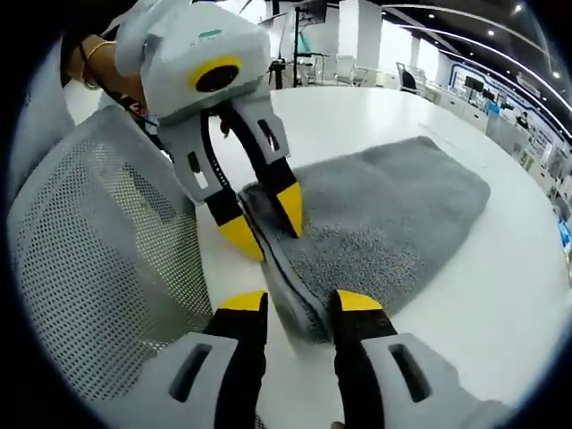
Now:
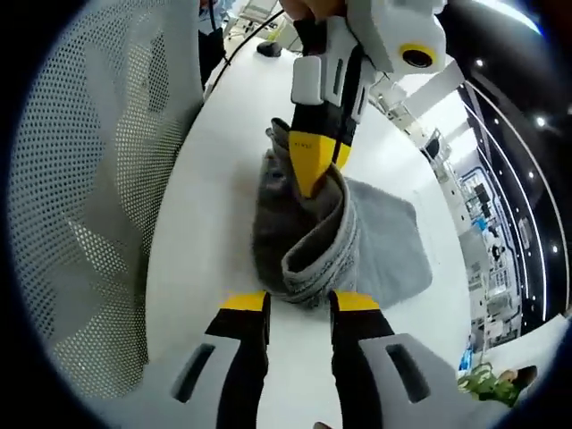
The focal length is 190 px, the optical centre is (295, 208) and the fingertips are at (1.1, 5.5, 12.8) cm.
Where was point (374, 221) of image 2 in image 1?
[399, 172]
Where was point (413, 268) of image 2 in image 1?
[463, 187]
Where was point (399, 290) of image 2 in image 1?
[464, 215]
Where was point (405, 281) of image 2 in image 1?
[464, 203]
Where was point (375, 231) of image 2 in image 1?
[406, 180]
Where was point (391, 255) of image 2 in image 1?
[434, 190]
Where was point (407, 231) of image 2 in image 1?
[435, 159]
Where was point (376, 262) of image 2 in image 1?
[425, 206]
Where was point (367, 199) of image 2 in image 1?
[380, 160]
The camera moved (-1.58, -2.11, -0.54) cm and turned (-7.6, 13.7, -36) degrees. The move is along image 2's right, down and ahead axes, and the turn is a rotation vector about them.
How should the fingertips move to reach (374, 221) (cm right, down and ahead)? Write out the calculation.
In image 1: (399, 172)
Lens distortion: too large to triangulate
Estimated depth ~ 24.8 cm
Right of the camera ~ 11.1 cm
Down from the camera ~ 1.7 cm
From the fingertips = (right, down, depth) - fingertips = (11.1, 1.7, 24.8) - (1.1, 5.5, 12.8) = (10.0, -3.8, 12.0) cm
Between the fingers? no
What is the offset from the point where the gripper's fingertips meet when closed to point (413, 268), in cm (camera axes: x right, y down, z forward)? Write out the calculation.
In image 1: (463, 187)
Lens distortion: too large to triangulate
Estimated depth ~ 26.1 cm
Right of the camera ~ 19.7 cm
Down from the camera ~ 10.0 cm
From the fingertips = (right, down, depth) - fingertips = (19.7, 10.0, 26.1) - (1.1, 5.5, 12.8) = (18.6, 4.5, 13.3) cm
Between the fingers? no
